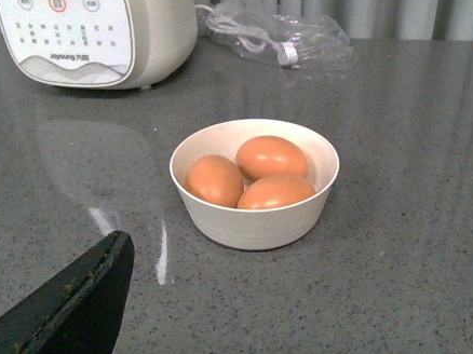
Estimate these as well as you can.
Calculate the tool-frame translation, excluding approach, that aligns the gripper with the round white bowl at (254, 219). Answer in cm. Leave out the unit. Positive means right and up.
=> (-1.5, -10.0)
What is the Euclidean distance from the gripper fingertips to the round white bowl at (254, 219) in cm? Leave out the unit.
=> 16.3
